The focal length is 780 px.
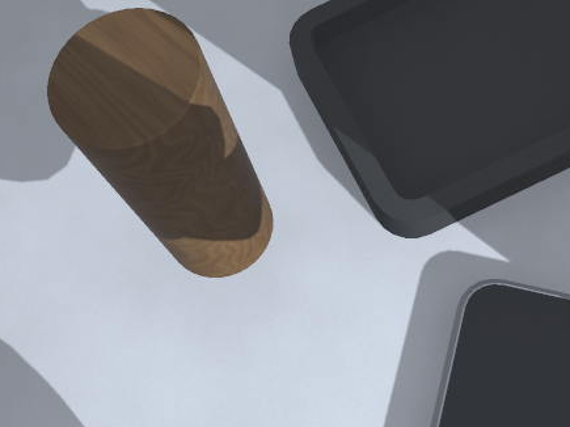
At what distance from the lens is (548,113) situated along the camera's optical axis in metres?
0.223

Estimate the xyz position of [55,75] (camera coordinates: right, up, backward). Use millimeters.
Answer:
(-46, 27, -155)

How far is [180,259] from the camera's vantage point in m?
0.215

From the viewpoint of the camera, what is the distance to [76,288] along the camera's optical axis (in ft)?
0.748

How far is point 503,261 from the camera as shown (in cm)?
21.2

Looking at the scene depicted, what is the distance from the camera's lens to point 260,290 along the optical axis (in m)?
0.219

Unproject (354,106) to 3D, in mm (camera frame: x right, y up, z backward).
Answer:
(20, 32, -233)

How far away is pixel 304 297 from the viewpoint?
0.217 meters

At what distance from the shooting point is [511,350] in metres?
0.195

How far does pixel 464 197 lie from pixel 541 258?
0.089ft

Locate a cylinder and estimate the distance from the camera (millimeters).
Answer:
(163,138), 148 millimeters

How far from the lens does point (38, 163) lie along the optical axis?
24.6cm

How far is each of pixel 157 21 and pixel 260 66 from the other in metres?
0.093

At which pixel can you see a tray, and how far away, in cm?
[513, 54], 23.1 cm
